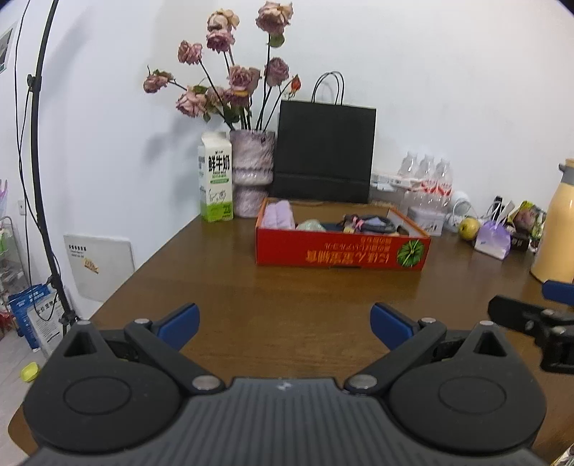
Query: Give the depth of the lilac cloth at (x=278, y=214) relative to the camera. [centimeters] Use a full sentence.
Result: The lilac cloth at (x=278, y=214) lies at roughly 52.4 cm from the camera.
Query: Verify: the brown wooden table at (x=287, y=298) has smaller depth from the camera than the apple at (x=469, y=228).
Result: yes
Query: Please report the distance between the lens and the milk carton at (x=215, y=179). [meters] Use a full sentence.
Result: The milk carton at (x=215, y=179) is at a depth of 0.666 m.
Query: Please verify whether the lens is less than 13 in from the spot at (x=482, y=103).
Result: no
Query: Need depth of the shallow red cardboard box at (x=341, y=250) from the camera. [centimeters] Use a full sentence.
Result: From the lens, the shallow red cardboard box at (x=341, y=250) is about 46.9 cm away.
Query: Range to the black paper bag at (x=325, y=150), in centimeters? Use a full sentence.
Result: The distance between the lens and the black paper bag at (x=325, y=150) is 67.2 cm.
